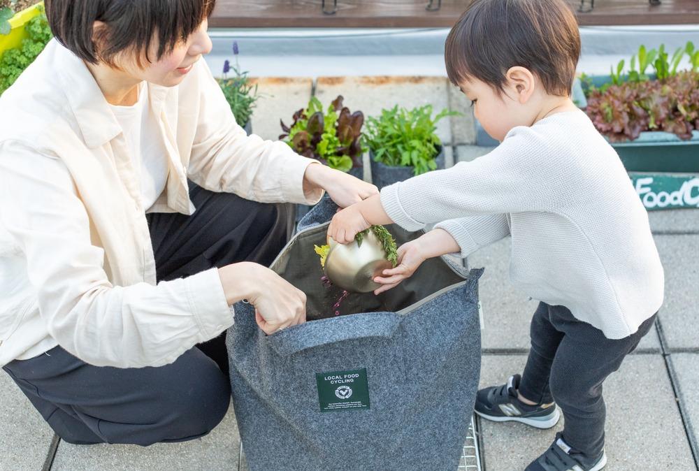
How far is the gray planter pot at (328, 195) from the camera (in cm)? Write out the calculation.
Endpoints: (296, 222), (363, 180)
Physical size: about 29.2 cm
Apparent size = sqrt((363 - 296)^2 + (222 - 180)^2) = 79 px
Focal length: about 770 px
Distance from the camera = focal length * physical size / apparent size = 770 * 29.2 / 79 = 284.6 cm
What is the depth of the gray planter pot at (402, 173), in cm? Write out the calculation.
Endpoints: (370, 170), (444, 162)
Physical size: about 27.3 cm
Apparent size = sqrt((444 - 370)^2 + (170 - 162)^2) = 74 px
Distance from the camera = focal length * physical size / apparent size = 770 * 27.3 / 74 = 284.1 cm
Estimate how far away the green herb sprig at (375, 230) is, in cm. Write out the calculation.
Endpoints: (314, 247), (397, 245)
Physical size: about 18.2 cm
Apparent size = sqrt((397 - 314)^2 + (247 - 245)^2) = 83 px
Distance from the camera = focal length * physical size / apparent size = 770 * 18.2 / 83 = 168.8 cm
